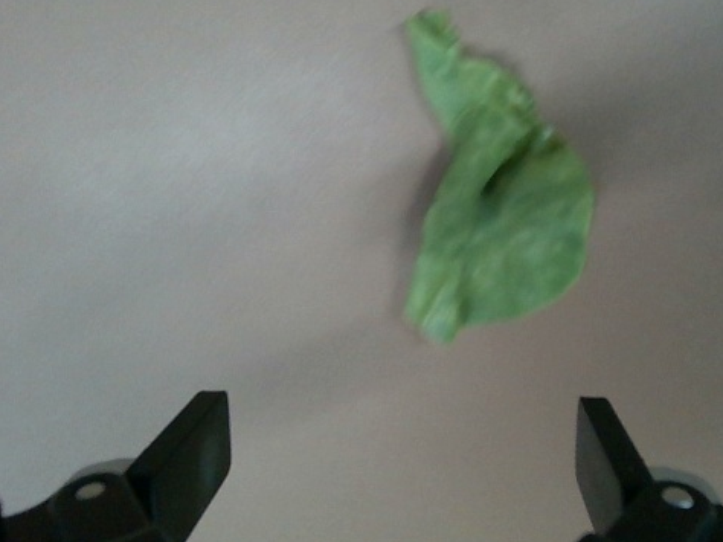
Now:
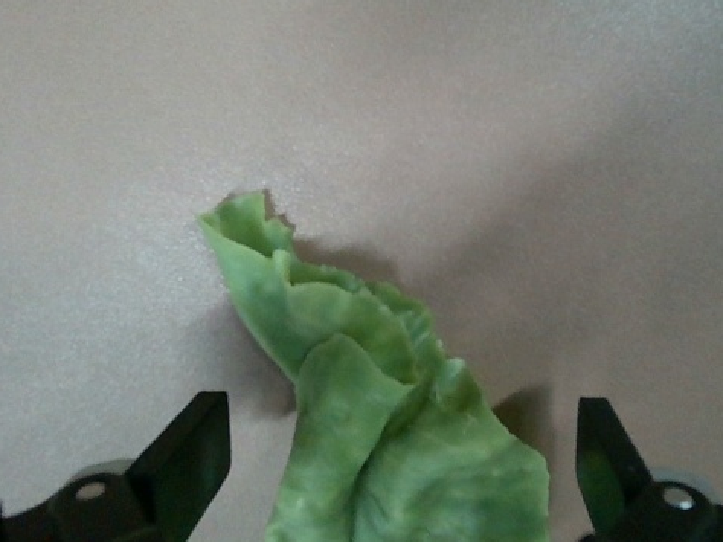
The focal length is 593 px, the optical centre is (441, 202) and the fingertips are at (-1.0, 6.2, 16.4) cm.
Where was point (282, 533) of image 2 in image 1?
[439, 210]
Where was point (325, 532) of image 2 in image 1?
[462, 215]
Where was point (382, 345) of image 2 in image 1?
[510, 109]
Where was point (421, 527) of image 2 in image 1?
[513, 229]
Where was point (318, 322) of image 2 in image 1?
[473, 90]
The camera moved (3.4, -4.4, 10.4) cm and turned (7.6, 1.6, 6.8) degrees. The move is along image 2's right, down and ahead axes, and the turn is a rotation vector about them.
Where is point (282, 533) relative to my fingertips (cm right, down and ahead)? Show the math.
In image 1: (439, 210)
Lens distortion: small
Corrected for the turn = (439, 210) rotated by (-7.6, -1.6, -6.8) degrees = (428, 290)
Parallax in y = 290 - 533 = -243 px
Pixels from centre = 290 - 202 = 88 px
Depth = (focal length * move down - pixels from centre * move ahead) / parallax = (593 * (-4.4) - 88 * 10.4) / (-243) = (-2609.2 - 915.2) / (-243) = -3524.4 / (-243) = 14.5 cm
Right of the camera = (x - centre x) * depth / focal length = (282 - 441) * 14.5 / 593 = -3.9 cm
Down from the camera = (y - centre y) * depth / focal length = (533 - 202) * 14.5 / 593 = 8.1 cm
From the fingertips = (right, down, depth) - fingertips = (-3.9, 8.1, 14.5) - (-1.0, 6.2, 16.4) = (-2.9, 1.9, -1.9) cm
Would the fingertips close on that exact spot? maybe
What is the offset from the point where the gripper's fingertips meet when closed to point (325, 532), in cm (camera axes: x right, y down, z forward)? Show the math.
In image 1: (462, 215)
Lens distortion: small
Corrected for the turn = (462, 215) rotated by (-7.6, -1.6, -6.8) degrees = (452, 293)
Parallax in y = 293 - 532 = -239 px
Pixels from centre = 293 - 202 = 91 px
Depth = (focal length * move down - pixels from centre * move ahead) / parallax = (593 * (-4.4) - 91 * 10.4) / (-239) = (-2609.2 - 946.4) / (-239) = -3555.6 / (-239) = 14.9 cm
Right of the camera = (x - centre x) * depth / focal length = (325 - 441) * 14.9 / 593 = -2.9 cm
Down from the camera = (y - centre y) * depth / focal length = (532 - 202) * 14.9 / 593 = 8.3 cm
From the fingertips = (right, down, depth) - fingertips = (-2.9, 8.3, 14.9) - (-1.0, 6.2, 16.4) = (-1.9, 2.1, -1.5) cm
Would the fingertips close on that exact spot? no
